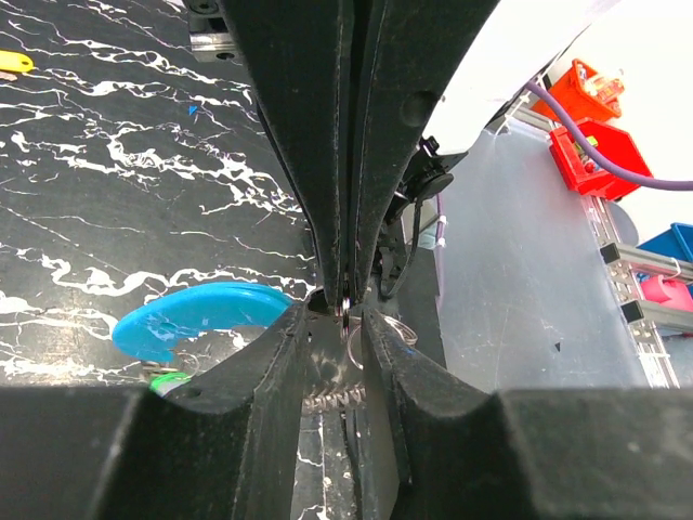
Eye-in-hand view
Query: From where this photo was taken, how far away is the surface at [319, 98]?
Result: I'd say 8.8 centimetres.
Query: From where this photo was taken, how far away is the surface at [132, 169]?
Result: I'd say 41.4 centimetres.
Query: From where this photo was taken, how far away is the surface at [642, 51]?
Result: I'd say 222.9 centimetres.
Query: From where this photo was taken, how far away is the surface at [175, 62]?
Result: I'd say 49.9 centimetres.
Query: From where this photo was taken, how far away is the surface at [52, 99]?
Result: I'd say 40.9 centimetres.
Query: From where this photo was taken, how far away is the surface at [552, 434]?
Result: I'd say 3.2 centimetres.
